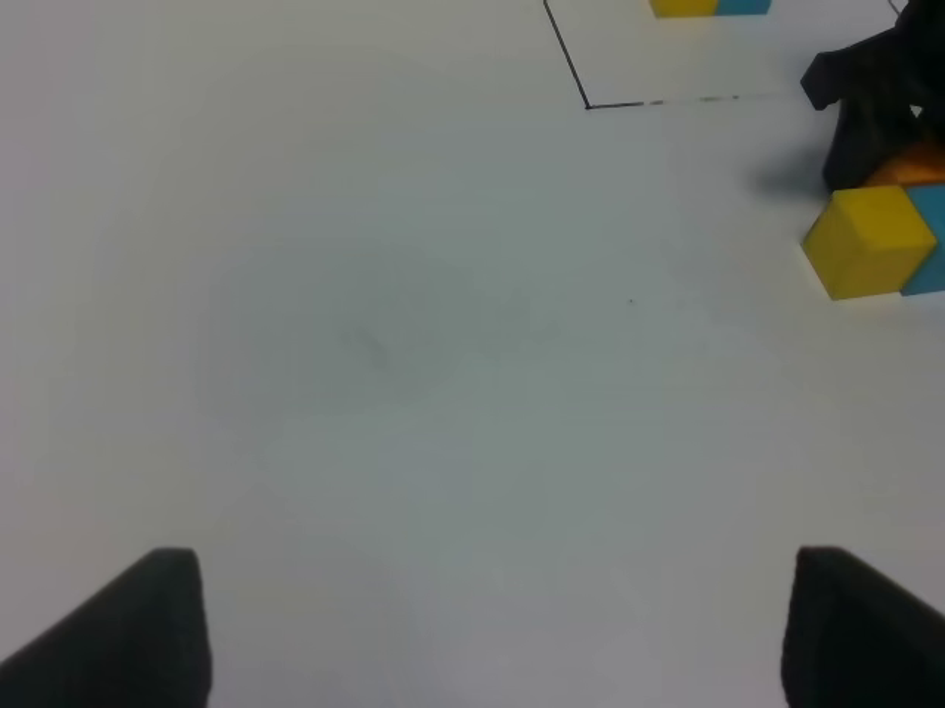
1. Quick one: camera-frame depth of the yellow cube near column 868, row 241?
About 43.4 cm
